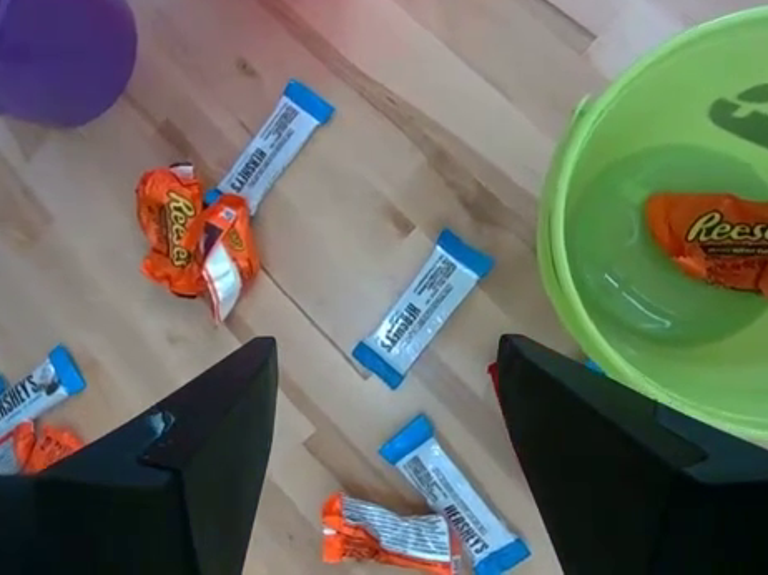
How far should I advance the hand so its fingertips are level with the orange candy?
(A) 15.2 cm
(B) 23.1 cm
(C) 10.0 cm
A
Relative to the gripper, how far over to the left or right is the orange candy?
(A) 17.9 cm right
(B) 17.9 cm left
A
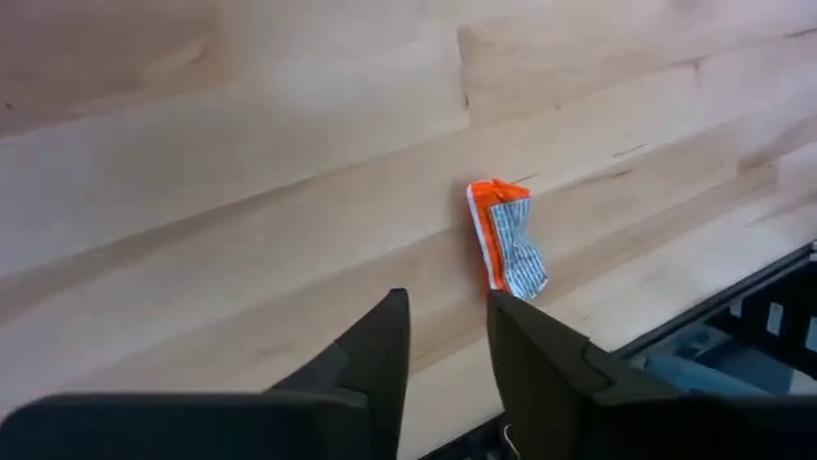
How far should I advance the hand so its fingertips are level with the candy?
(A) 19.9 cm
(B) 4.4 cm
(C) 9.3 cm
C
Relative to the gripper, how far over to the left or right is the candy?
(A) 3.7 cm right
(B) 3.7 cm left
A
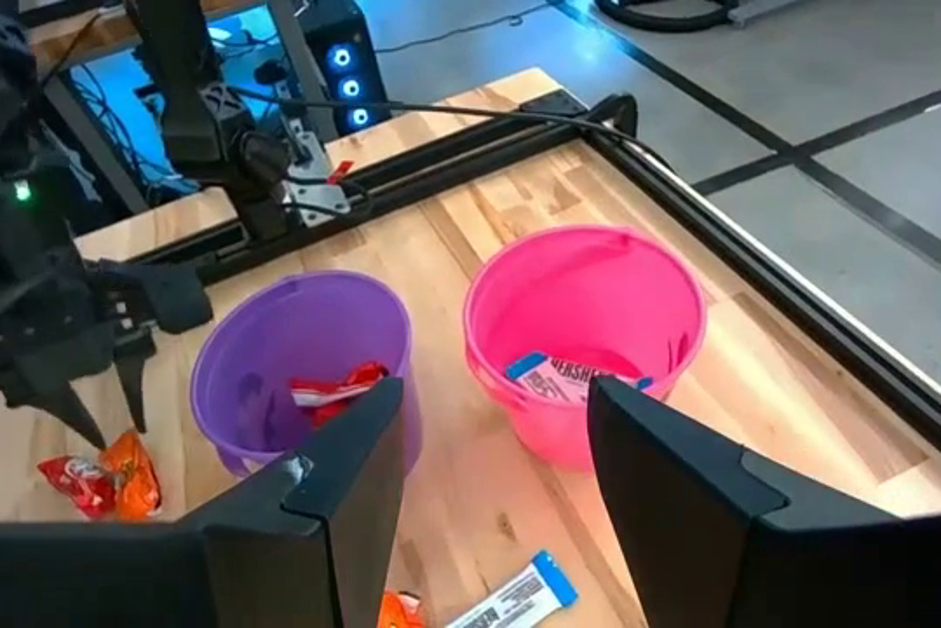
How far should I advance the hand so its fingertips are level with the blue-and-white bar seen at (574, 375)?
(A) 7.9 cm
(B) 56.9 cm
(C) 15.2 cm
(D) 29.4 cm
D
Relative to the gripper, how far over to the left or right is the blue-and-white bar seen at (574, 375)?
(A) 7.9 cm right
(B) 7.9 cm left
A
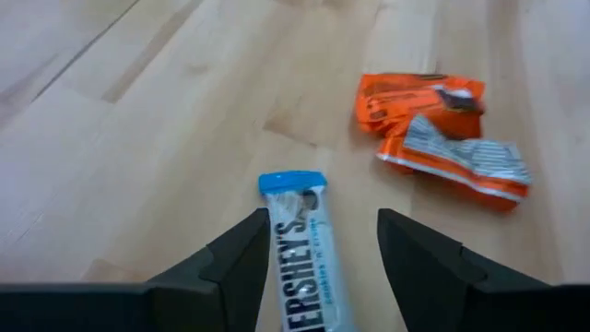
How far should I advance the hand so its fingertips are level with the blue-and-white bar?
1.4 cm.
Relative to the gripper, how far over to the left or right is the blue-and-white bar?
0.7 cm left.
